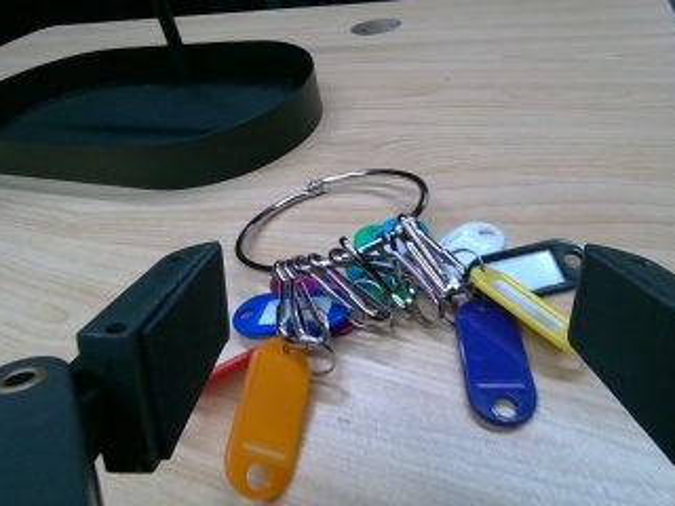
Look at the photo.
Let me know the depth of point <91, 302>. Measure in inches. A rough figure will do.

8 inches

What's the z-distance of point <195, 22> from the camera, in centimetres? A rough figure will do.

57 centimetres

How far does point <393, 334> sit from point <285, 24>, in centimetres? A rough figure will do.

44 centimetres

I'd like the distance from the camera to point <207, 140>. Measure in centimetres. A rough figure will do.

25 centimetres

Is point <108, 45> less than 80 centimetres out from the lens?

Yes

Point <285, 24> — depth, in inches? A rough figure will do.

20 inches

